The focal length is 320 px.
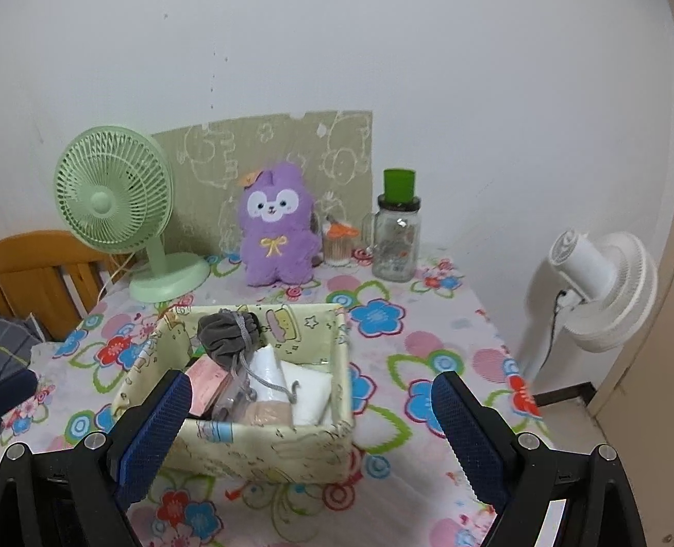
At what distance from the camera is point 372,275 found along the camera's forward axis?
56.8 centimetres

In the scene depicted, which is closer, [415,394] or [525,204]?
[415,394]

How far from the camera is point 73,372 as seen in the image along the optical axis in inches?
13.26

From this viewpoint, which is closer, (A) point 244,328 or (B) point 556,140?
(A) point 244,328

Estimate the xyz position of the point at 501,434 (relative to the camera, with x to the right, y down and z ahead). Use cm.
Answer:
(4.7, 4.4, 7.2)

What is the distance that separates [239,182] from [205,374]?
15.74 inches

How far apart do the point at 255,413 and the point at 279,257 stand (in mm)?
316

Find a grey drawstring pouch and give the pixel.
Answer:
[228,340]

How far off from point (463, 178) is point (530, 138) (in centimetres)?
19.5

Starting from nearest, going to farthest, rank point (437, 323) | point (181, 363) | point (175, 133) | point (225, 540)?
point (225, 540), point (181, 363), point (437, 323), point (175, 133)

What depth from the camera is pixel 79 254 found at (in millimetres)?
605

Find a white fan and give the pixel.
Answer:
(596, 284)

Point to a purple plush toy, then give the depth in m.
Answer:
(274, 229), 0.519 m

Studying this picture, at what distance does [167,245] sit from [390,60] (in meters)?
0.614

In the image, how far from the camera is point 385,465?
25.8cm

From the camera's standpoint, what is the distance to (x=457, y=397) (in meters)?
0.094

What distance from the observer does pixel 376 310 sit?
474 millimetres

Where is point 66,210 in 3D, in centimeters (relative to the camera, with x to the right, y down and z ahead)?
(-43.5, -10.9, 36.9)

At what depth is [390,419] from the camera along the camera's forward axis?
0.307 meters

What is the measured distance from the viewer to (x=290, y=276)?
0.533m

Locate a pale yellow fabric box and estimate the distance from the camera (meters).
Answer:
(261,451), 0.202 meters
